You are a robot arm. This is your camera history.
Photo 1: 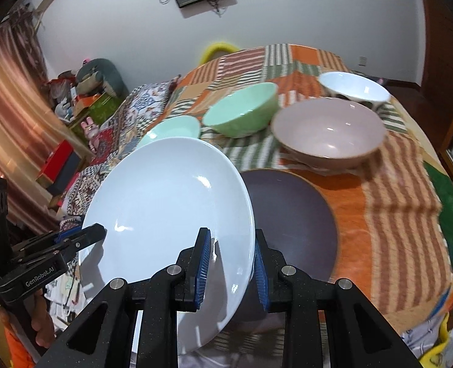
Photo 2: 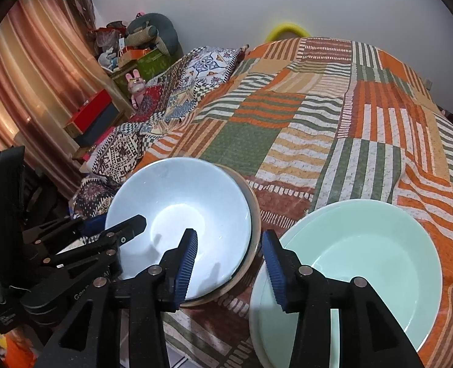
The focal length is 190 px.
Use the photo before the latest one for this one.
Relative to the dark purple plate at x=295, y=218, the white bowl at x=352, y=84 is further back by four inches.
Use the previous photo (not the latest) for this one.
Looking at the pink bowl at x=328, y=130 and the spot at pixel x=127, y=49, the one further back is the spot at pixel x=127, y=49.
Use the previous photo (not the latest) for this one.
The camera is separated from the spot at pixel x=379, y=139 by six inches.
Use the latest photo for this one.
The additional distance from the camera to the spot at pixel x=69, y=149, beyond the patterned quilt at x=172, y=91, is sixteen inches.
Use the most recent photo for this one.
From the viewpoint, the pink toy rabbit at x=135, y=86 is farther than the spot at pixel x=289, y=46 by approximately nine inches.
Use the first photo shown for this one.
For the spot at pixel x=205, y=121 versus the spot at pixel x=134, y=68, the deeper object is the spot at pixel x=134, y=68.
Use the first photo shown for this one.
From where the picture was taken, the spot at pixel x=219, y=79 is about twenty-five inches away.
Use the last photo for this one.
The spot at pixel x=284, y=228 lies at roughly seven inches from the camera.
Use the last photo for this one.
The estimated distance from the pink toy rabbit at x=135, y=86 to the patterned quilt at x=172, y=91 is eleven inches.
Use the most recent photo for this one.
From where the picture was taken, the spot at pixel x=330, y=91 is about twelve inches away.
